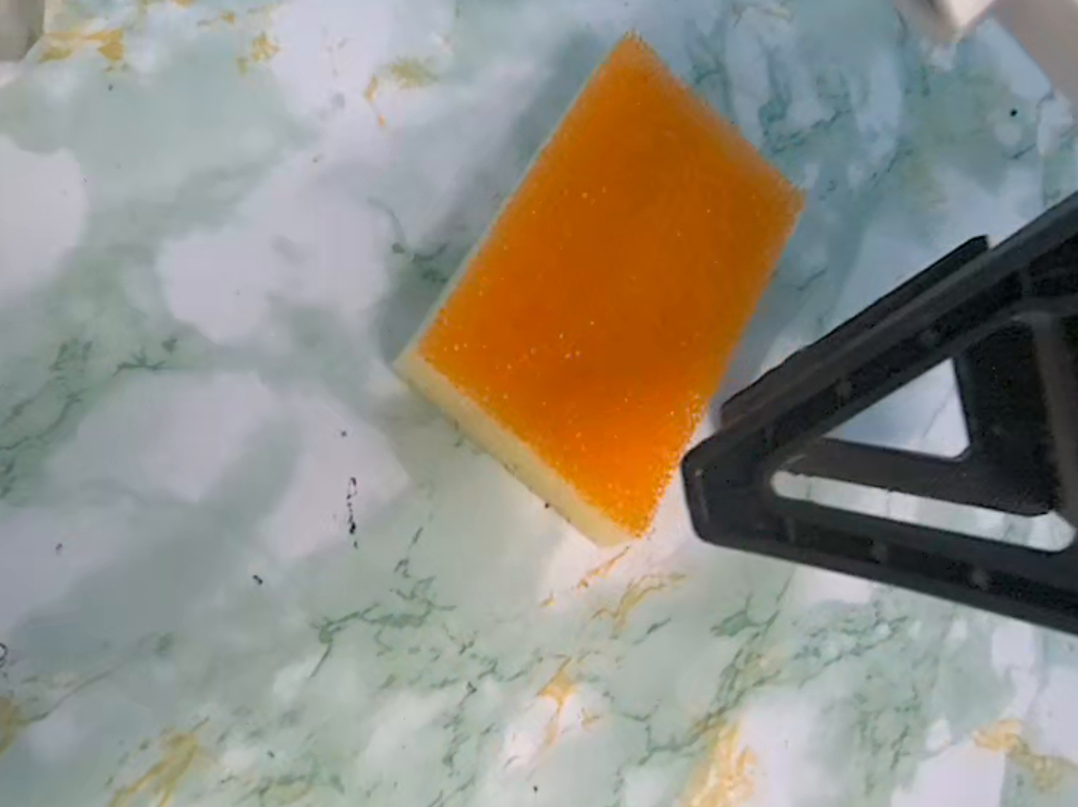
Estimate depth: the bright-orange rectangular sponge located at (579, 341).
around 0.240 m
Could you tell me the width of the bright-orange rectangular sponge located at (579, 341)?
around 0.068 m
